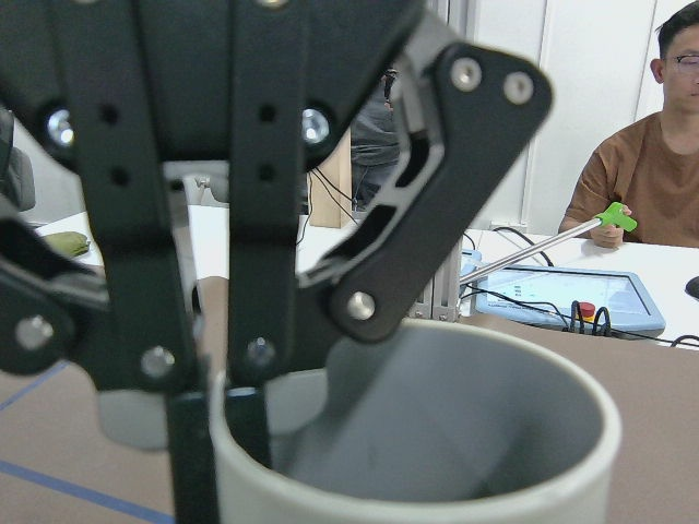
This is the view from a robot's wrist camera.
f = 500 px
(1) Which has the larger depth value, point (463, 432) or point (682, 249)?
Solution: Point (682, 249)
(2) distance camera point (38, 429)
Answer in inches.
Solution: Approximately 19.4 in
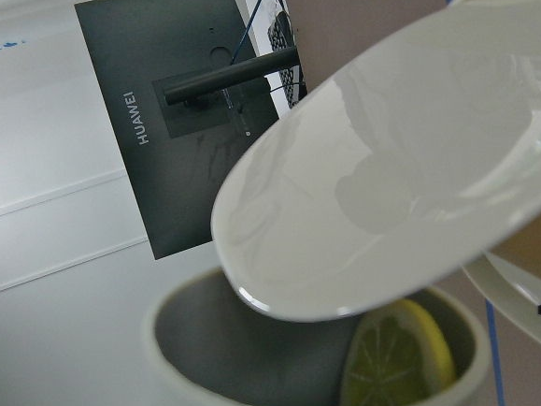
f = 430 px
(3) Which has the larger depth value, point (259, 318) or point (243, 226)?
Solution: Point (259, 318)
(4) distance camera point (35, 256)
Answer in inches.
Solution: Approximately 98.6 in
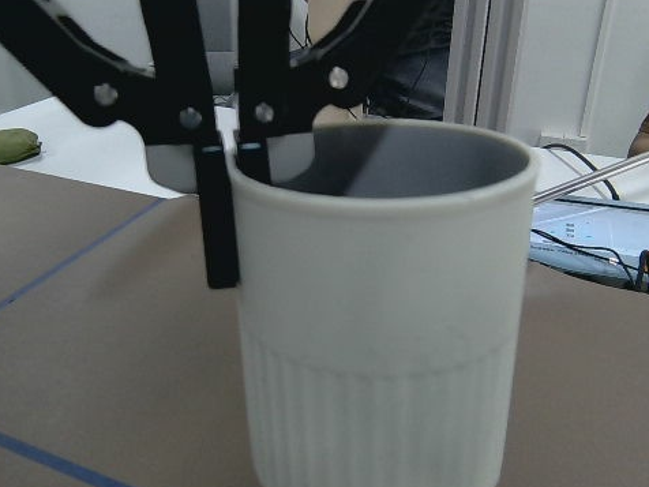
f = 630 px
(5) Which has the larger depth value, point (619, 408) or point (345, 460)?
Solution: Point (619, 408)
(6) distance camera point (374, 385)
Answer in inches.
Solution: Approximately 6.2 in
